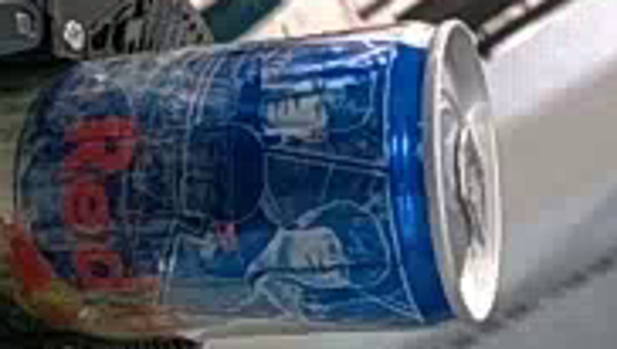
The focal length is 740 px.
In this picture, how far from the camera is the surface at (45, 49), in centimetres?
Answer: ~14 cm.
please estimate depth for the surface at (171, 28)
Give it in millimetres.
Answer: ~175 mm.
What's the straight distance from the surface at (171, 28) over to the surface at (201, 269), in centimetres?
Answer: ~7 cm.
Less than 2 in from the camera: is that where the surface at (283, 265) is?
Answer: No.
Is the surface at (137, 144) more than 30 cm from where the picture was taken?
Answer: No.
